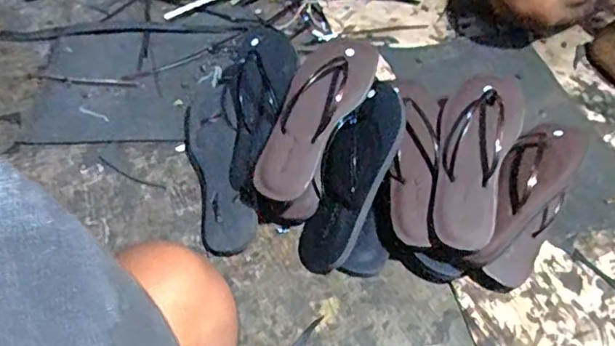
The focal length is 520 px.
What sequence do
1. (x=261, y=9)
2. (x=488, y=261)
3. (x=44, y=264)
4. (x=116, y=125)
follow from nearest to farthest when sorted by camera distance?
(x=44, y=264)
(x=488, y=261)
(x=116, y=125)
(x=261, y=9)

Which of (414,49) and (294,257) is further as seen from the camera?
(414,49)

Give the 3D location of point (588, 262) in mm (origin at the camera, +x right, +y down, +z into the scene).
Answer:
(352, 112, 655)

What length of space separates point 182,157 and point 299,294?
27.5 cm

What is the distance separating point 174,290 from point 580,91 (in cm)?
78.2

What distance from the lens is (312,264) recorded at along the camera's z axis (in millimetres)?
642

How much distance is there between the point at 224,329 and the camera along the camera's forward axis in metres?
0.398

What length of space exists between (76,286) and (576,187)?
0.716 meters

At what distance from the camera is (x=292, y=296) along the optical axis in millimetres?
624

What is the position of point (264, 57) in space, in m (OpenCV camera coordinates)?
(-0.062, -0.165, 0.748)

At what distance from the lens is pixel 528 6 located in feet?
2.783

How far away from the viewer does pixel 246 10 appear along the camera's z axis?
100.4 cm

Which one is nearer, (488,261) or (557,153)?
(488,261)

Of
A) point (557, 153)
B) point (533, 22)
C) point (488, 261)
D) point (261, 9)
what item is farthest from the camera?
point (261, 9)

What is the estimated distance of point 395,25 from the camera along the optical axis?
95.9cm

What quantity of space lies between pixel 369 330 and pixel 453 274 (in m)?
0.123

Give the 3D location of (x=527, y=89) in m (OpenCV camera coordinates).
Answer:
(0.357, -0.135, 0.848)

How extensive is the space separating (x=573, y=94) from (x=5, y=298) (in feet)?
2.986

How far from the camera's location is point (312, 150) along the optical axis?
0.643 meters

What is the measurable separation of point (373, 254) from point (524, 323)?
0.189 metres

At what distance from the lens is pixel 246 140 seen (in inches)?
27.86

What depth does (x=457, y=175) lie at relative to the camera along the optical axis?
0.631 metres

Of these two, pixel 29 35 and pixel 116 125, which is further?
pixel 29 35
